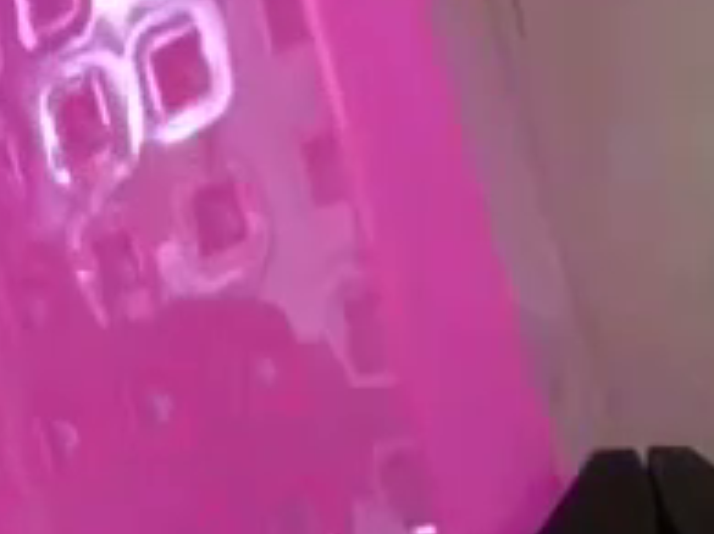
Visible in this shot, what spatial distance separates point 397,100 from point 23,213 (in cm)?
5.1

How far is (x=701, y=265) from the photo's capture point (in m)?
0.13

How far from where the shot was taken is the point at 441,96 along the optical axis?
0.456 ft

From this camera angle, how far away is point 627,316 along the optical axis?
13.0cm

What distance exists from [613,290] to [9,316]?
7.6 centimetres

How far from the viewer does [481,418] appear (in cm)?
13.1

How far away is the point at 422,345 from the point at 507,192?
0.02 m

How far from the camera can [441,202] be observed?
136 mm

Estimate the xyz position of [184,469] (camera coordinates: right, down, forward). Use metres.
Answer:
(-0.020, 0.024, 0.143)

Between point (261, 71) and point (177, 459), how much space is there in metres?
0.05

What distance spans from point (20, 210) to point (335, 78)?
4.5 cm

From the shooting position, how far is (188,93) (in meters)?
0.14

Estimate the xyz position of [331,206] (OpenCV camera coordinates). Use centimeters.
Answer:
(-0.2, -0.7, 13.8)

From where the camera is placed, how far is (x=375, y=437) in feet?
0.44

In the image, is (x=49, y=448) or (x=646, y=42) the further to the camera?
(x=49, y=448)

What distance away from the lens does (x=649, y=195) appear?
0.13 m

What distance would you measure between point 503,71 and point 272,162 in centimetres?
2.9

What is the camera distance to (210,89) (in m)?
0.14

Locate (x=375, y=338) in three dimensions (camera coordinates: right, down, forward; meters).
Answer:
(0.003, 0.008, 0.134)

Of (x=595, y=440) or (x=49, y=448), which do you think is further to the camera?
(x=49, y=448)
